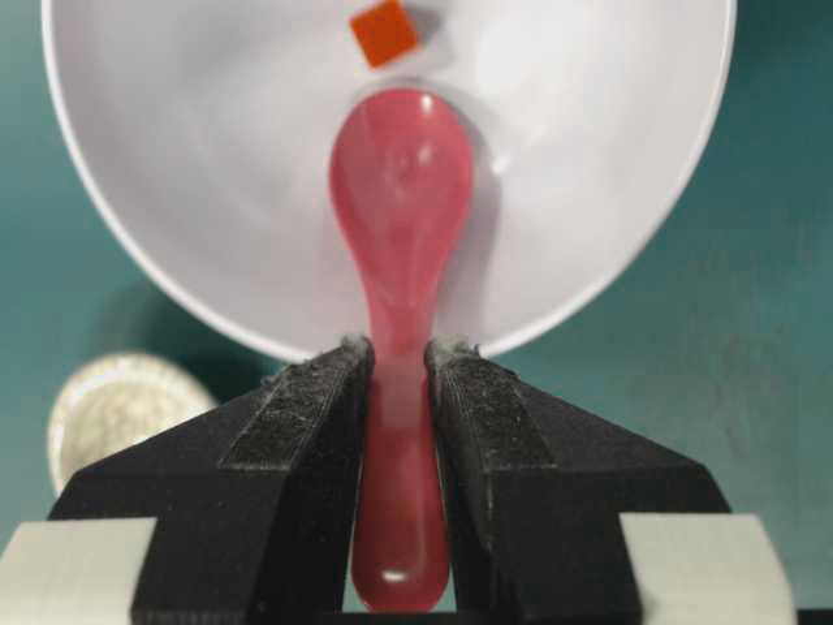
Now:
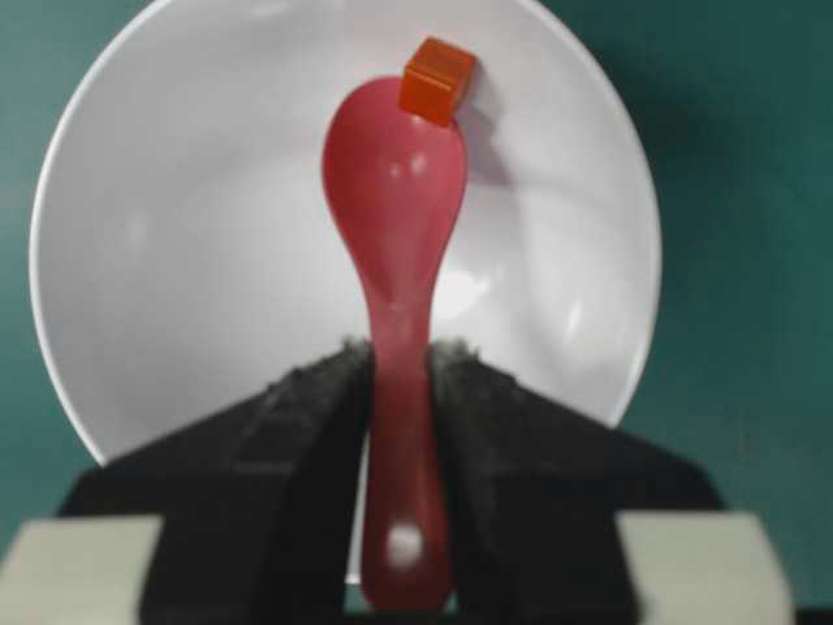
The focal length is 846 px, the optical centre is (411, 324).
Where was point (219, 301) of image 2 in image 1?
[249, 95]
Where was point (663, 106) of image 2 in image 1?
out of view
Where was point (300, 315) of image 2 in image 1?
[334, 115]
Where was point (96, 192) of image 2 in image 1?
out of view
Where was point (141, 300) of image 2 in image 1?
[167, 87]
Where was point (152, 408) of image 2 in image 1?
[180, 201]
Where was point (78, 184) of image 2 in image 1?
out of view
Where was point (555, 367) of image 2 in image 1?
[605, 167]
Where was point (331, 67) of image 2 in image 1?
out of view
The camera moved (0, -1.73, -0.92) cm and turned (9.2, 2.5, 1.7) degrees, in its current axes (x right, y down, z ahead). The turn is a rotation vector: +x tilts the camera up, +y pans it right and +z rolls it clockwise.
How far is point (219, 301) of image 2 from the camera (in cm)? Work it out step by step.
Same point in image 1: (249, 95)
Lens distortion: small
Corrected for the turn = (249, 95) rotated by (-9.2, -2.5, -1.7) degrees = (211, 240)
Parallax in y = 240 - 301 = -61 px
Pixels from centre = 240 - 324 = -84 px
Depth = (focal length * move down - pixels from centre * move ahead) / parallax = (846 * (-1.73) - (-84) * (-0.92)) / (-61) = (-1463.58 - 77.28) / (-61) = -1540.86 / (-61) = 25.3 cm
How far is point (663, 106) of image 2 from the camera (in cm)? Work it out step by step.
Same point in image 1: out of view, so can't triangulate
Depth by eye: about 25.2 cm
